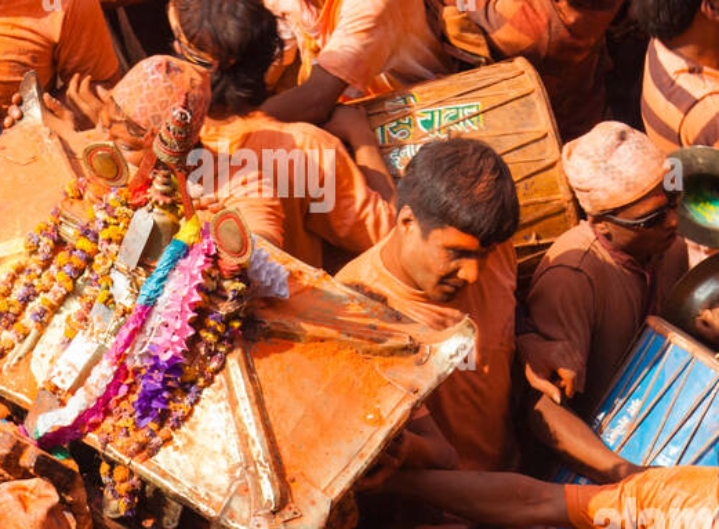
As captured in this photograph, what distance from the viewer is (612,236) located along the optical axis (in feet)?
27.0

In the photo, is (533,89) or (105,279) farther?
(533,89)

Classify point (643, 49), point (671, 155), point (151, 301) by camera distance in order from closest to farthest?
point (151, 301) < point (671, 155) < point (643, 49)

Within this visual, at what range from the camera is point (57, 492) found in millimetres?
7137

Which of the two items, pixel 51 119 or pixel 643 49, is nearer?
pixel 51 119

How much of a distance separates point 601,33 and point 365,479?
3.04 m

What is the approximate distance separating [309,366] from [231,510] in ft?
1.75

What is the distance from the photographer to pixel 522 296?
345 inches

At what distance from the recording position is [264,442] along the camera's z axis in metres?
6.87

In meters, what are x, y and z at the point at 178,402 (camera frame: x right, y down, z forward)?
(-0.52, 0.40, 6.96)

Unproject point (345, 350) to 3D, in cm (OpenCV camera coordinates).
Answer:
(-4, 25, 713)

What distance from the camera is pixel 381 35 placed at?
897 cm

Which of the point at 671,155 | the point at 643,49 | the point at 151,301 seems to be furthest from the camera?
the point at 643,49

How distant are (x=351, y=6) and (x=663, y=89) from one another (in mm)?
1196

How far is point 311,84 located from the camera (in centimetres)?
876

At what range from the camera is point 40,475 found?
284 inches

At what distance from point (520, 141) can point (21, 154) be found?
2.14m

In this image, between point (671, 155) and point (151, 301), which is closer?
point (151, 301)

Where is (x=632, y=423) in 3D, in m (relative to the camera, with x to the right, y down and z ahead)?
(0.90, 0.53, 8.08)

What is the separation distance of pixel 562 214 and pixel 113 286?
7.78 feet

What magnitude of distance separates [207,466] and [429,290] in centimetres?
107

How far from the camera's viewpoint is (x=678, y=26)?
896 cm

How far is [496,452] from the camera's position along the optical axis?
8.09 meters
